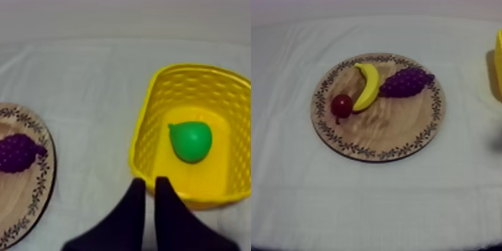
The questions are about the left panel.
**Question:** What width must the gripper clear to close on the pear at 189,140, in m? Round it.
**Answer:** Something like 0.06 m.

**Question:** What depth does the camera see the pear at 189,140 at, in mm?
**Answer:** Somewhere near 389 mm.

